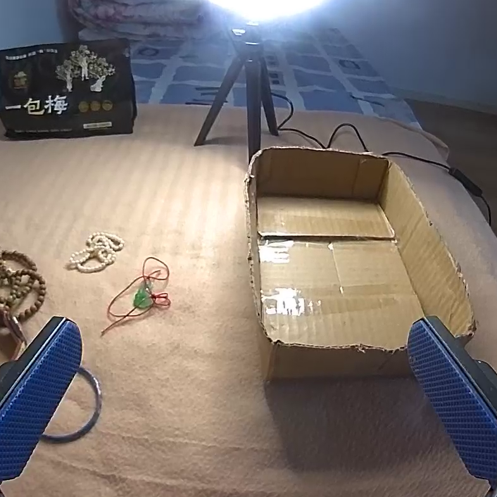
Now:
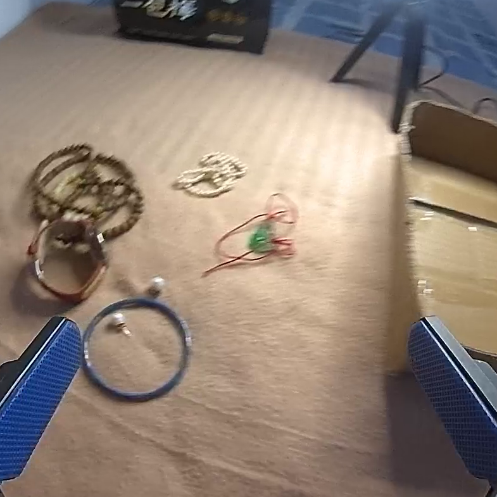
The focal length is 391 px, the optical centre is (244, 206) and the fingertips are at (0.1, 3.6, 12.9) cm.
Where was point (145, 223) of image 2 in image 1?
[50, 302]
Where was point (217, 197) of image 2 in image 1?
[103, 270]
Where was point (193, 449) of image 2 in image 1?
[119, 470]
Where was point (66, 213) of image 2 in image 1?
out of view
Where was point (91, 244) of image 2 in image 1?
[10, 327]
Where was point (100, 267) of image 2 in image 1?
[20, 344]
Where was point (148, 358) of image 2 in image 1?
[70, 407]
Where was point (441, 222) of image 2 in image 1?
[300, 249]
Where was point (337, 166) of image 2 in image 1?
[202, 222]
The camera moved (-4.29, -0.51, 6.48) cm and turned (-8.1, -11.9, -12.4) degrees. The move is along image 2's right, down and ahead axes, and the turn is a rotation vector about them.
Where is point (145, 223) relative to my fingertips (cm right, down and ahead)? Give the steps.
Same point in image 1: (50, 302)
Lens distortion: too large to triangulate
Depth by eye ≈ 29.8 cm
Right of the camera ≈ -7.7 cm
Down from the camera ≈ 1.3 cm
From the fingertips = (right, down, depth) − fingertips = (-7.7, 1.3, 29.8) − (0.1, 3.6, 12.9) = (-7.8, -2.3, 16.9) cm
Between the fingers? no
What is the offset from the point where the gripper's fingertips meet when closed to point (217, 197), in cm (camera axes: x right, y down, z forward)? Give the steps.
Same point in image 1: (103, 270)
Lens distortion: too large to triangulate
Depth by eye ≈ 32.5 cm
Right of the camera = (x − centre x) × depth / focal length = (217 − 244) × 32.5 / 391 = -2.2 cm
Down from the camera = (y − centre y) × depth / focal length = (197 − 206) × 32.5 / 391 = -0.7 cm
From the fingertips = (right, down, depth) − fingertips = (-2.2, -0.7, 32.5) − (0.1, 3.6, 12.9) = (-2.3, -4.3, 19.6) cm
Between the fingers? no
